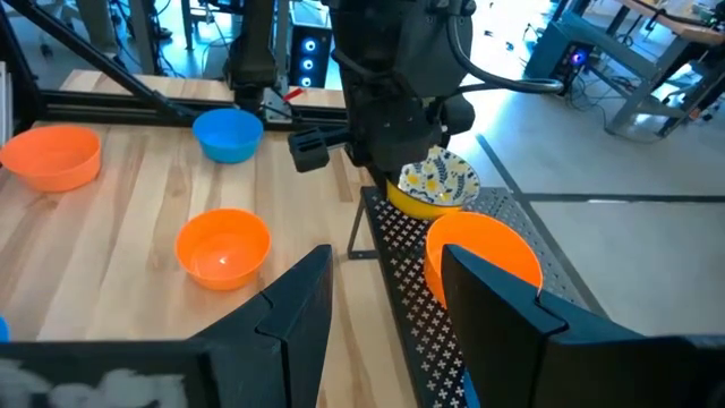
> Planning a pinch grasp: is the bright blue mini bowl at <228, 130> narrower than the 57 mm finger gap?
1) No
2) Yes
1) No
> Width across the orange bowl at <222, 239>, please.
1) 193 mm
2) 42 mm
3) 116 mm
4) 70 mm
3) 116 mm
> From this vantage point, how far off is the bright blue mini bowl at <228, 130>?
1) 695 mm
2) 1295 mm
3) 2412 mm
1) 695 mm
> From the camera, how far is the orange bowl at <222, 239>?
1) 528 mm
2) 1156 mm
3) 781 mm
1) 528 mm
